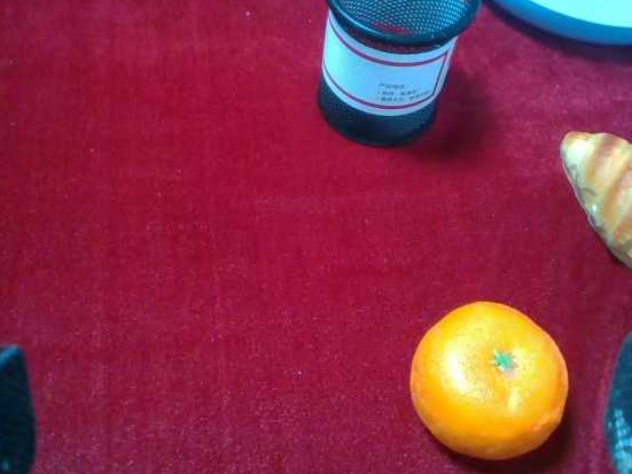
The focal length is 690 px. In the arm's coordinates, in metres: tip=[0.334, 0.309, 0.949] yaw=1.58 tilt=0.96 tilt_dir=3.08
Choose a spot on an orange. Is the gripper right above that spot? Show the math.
Orange: pixel (490, 373)
Where the gripper would land: below the image
Gap right in the image ~ 0.103 m
Gap up in the image ~ 0.067 m
Image right, in the arm's axes = (cos(yaw), sin(yaw)) = (cos(1.58), sin(1.58)) = (-0.009, 1.000)
Image up, in the arm's axes = (-sin(yaw), cos(yaw)) = (-1.000, -0.009)
Move = gap right * image right + gap up * image up = 0.103 * (-0.009, 1.000) + 0.067 * (-1.000, -0.009) = (-0.068, 0.102) m
Target = tip + move = (0.334, 0.309) + (-0.068, 0.102) = (0.266, 0.411) m
Distance to move = sqrt((-0.068)**2 + 0.102**2) = 0.123 m
Lined up (within 0.02 m)? 0.123 >= 0.02, so no
